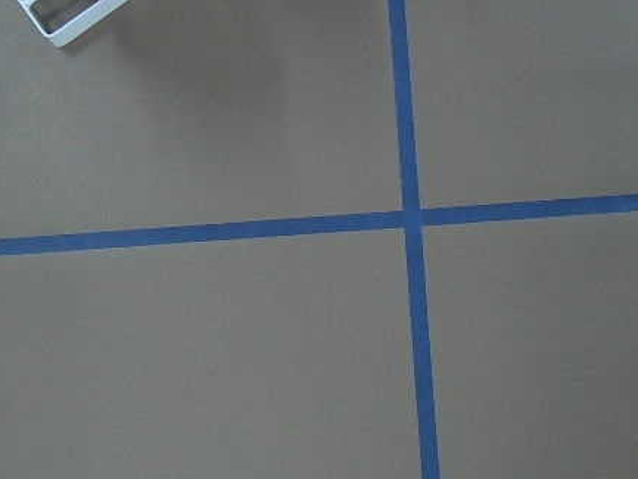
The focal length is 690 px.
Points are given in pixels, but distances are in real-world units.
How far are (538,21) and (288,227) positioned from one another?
187 mm

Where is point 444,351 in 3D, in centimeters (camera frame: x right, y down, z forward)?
(7.0, 6.2, 37.7)

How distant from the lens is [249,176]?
0.401 metres

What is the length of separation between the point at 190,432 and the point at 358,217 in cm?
15.4

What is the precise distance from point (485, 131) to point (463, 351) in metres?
0.126

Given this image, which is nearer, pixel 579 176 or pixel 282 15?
pixel 579 176

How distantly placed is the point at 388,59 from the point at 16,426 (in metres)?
0.299

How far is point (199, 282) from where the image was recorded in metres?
0.395

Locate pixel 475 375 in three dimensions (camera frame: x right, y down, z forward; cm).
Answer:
(8.7, 7.5, 37.4)

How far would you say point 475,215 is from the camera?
1.267 feet

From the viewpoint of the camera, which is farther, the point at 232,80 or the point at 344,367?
the point at 232,80

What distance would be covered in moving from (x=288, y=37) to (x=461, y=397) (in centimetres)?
23.0

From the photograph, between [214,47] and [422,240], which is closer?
[422,240]

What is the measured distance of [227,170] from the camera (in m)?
0.402

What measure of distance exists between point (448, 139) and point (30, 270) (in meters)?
0.253

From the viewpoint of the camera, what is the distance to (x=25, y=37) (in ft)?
1.393

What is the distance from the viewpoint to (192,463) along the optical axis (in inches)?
14.97

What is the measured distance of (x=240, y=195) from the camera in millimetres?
400

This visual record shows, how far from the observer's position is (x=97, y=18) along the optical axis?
1.373ft

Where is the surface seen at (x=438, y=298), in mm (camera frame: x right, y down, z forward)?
(67, 33, 381)

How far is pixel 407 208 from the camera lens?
0.390 metres
